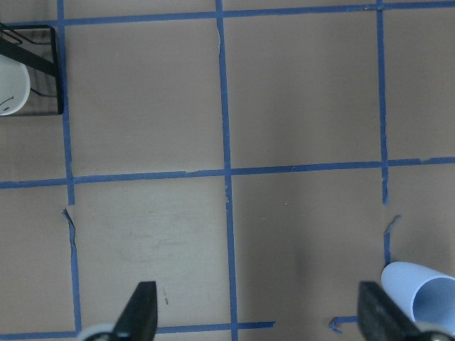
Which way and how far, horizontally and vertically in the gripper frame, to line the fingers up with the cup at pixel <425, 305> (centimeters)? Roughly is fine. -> 27 cm right, 17 cm down
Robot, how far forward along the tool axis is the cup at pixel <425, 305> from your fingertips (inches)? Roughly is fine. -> 12 in
